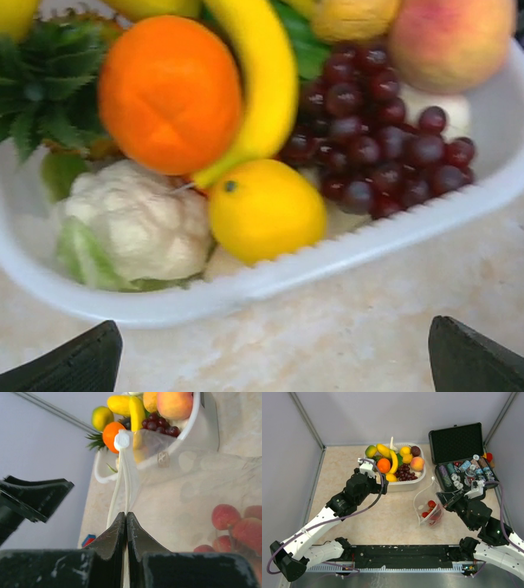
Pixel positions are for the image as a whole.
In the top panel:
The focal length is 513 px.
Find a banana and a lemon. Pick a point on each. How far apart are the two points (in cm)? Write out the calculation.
Banana: at (259, 63), depth ≈ 30.4 cm
Lemon: at (265, 210), depth ≈ 28.0 cm
Gap in the image plane ≈ 9.1 cm
Depth gap = 30.4 - 28.0 = 2.4 cm
Distance = √(gap in the image plane² + depth gap²) = √(9.1² + 2.4²) = 9.4 cm
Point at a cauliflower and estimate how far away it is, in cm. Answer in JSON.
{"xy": [135, 222], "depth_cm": 30.3}
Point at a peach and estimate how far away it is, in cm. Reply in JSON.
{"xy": [452, 27], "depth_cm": 29.9}
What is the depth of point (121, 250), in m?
0.303
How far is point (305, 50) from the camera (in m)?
0.350
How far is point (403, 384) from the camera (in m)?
0.400
